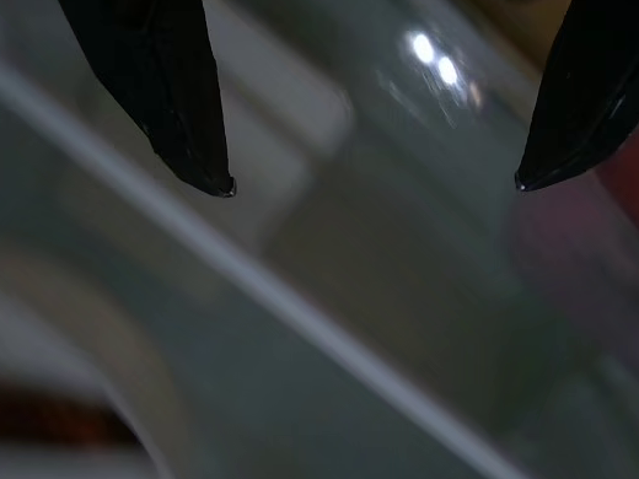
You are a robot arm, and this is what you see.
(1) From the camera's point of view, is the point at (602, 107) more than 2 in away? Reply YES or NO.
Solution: YES
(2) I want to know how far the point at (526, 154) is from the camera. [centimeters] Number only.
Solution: 10.3
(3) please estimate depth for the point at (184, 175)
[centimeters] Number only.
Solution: 10.0
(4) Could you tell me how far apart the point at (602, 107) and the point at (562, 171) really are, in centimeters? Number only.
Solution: 1.6
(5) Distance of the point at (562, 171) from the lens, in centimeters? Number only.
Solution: 9.1
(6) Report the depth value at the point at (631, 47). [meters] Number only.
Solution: 0.070
